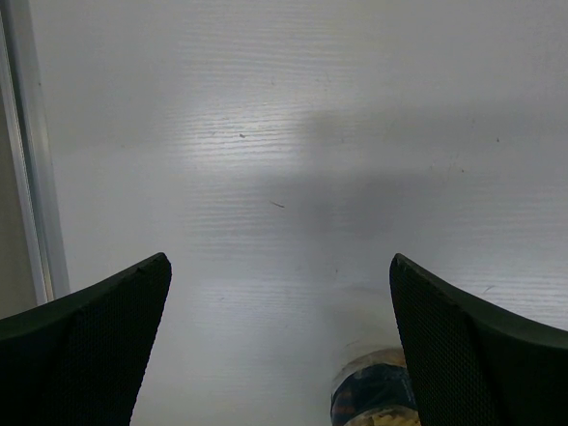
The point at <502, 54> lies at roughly 25.4 cm from the camera.
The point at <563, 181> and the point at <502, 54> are 10.1 cm apart.
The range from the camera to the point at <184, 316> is 31.1 cm.
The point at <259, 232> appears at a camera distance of 29.2 cm.
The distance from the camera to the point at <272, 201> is 28.7 cm.
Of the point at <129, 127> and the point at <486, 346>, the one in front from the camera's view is the point at <486, 346>.
